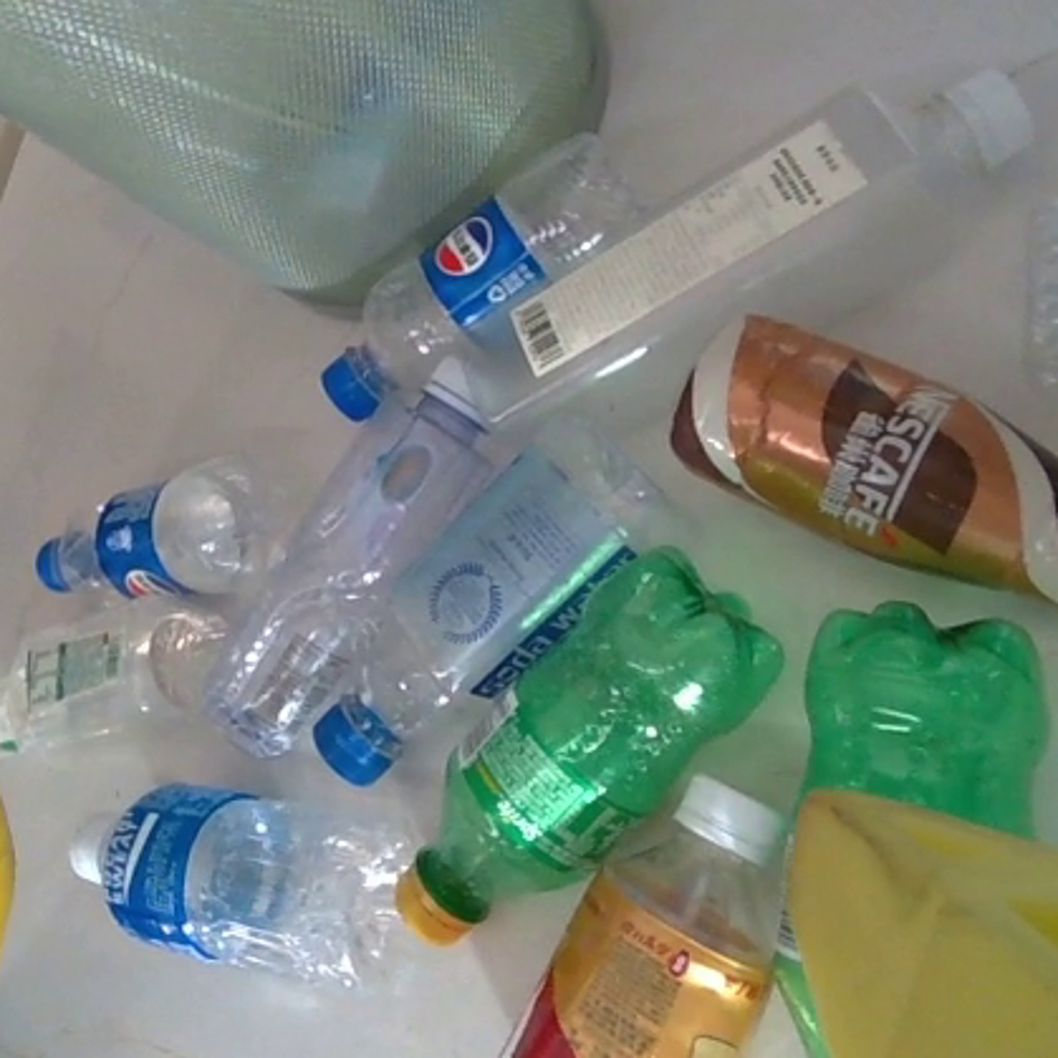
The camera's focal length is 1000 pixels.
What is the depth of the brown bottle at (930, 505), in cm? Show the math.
Actual size: about 5.2 cm
Edges: (906, 566), (974, 400)
Apparent size = sqrt((974 - 906)^2 + (566 - 400)^2) = 179 px
Distance = focal length * actual size / apparent size = 1000 * 5.2 / 179 = 29.1 cm
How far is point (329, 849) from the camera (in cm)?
39.0
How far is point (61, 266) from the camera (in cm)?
69.2
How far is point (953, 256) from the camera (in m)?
0.348
